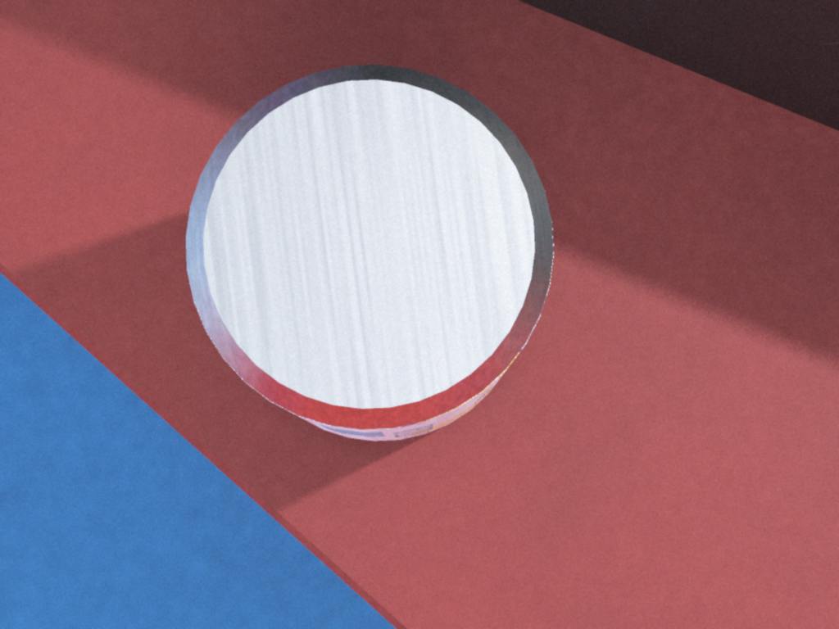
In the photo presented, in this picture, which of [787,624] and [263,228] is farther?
[787,624]

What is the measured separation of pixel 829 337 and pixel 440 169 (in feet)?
0.50

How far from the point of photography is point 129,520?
50.08 inches

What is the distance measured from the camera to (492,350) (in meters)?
0.37

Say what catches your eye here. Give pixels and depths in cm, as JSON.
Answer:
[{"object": "can", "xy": [370, 250], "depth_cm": 37.4}]

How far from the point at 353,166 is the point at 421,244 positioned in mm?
21

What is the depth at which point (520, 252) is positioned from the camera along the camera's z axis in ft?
1.23

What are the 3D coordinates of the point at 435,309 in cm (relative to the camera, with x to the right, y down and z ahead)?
(0.3, -0.1, 37.3)

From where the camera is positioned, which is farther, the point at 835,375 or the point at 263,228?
the point at 835,375

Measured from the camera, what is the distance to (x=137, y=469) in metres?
1.27

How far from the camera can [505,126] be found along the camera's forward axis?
14.95 inches

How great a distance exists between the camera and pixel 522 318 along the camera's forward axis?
37.4 cm

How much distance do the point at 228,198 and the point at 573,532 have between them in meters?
0.15

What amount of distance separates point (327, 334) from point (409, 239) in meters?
0.03

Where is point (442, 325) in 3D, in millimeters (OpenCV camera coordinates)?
(5, 2, 373)

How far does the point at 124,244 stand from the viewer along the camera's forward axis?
1.592 ft

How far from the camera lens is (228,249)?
0.37m
